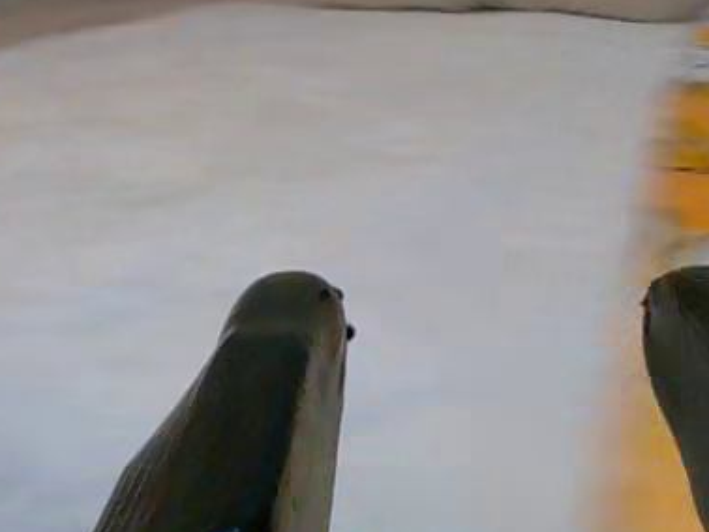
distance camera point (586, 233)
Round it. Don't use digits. Forty-seven centimetres.
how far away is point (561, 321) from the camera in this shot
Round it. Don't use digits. Thirty-eight centimetres.
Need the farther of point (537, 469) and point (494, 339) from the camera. Point (494, 339).
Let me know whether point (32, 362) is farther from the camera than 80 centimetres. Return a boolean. False
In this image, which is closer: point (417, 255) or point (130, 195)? Point (417, 255).
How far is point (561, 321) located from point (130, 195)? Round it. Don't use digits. Thirty-five centimetres.
